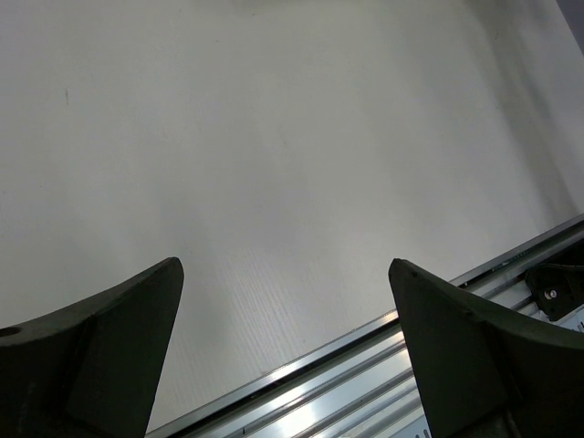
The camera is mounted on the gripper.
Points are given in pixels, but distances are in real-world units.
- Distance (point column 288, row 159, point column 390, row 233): 0.14 metres
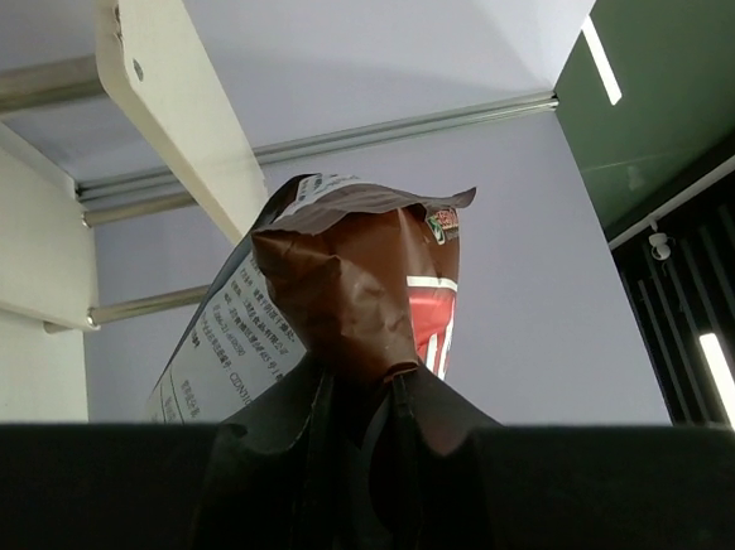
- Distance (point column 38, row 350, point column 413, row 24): 0.72 metres
